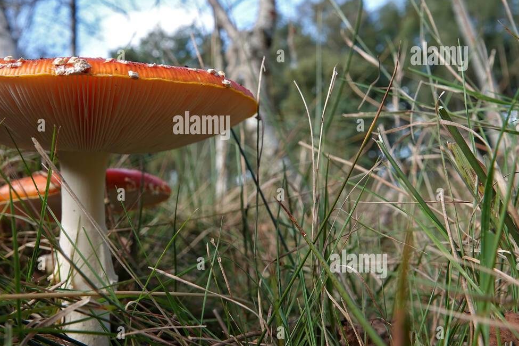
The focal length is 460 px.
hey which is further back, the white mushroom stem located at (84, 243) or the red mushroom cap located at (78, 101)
white mushroom stem
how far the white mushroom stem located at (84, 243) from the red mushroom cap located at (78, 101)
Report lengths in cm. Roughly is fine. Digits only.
8
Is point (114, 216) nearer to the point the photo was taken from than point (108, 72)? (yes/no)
No
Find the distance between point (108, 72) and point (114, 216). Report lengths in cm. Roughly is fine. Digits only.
16
